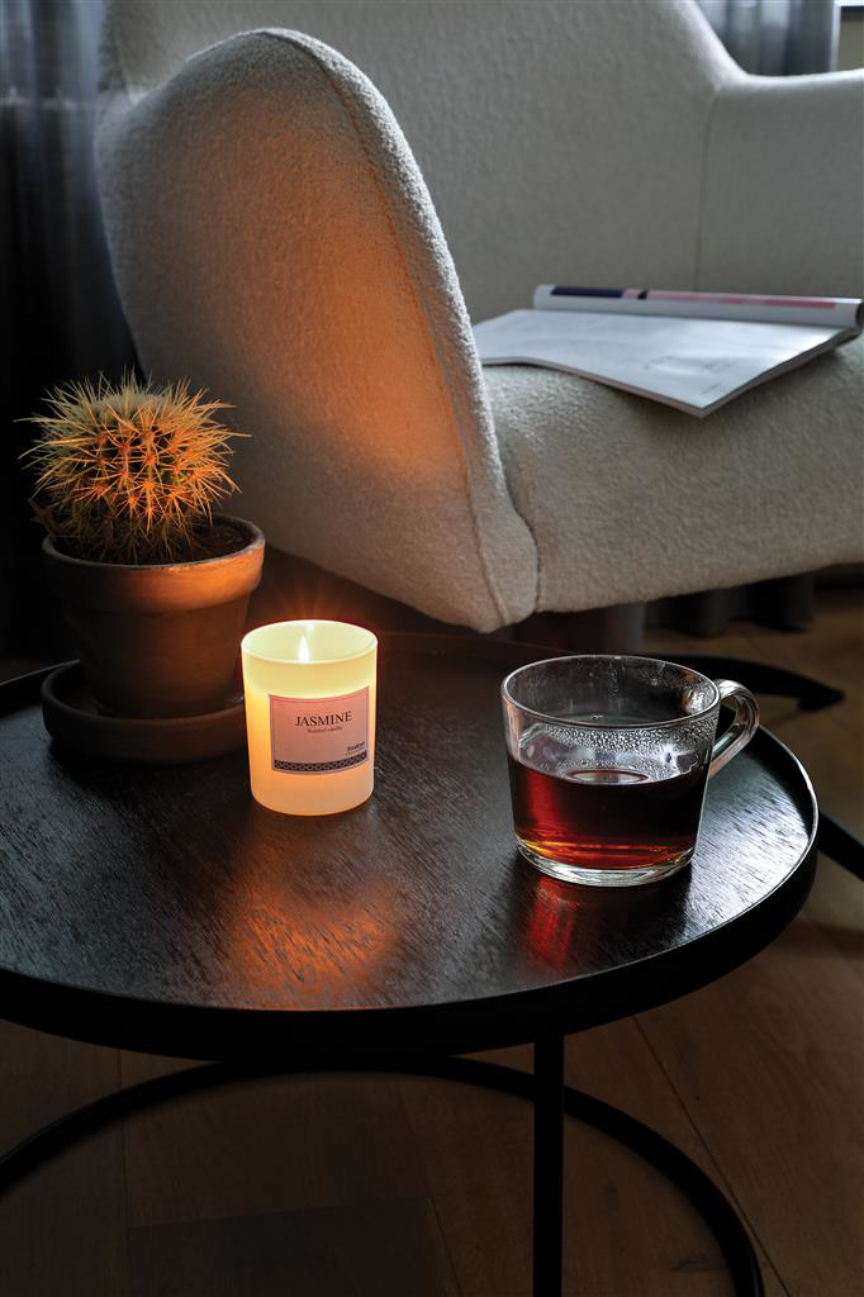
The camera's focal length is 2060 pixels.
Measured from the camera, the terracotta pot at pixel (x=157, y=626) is 1.075 m away.
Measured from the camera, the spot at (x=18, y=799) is 1.031 m away.
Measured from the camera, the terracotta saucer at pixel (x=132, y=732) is 1.073 m away.
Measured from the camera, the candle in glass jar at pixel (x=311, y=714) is 1.003 m away.
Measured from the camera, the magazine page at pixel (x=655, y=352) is 1.530 m away.
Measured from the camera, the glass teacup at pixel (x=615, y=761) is 0.955 m away.
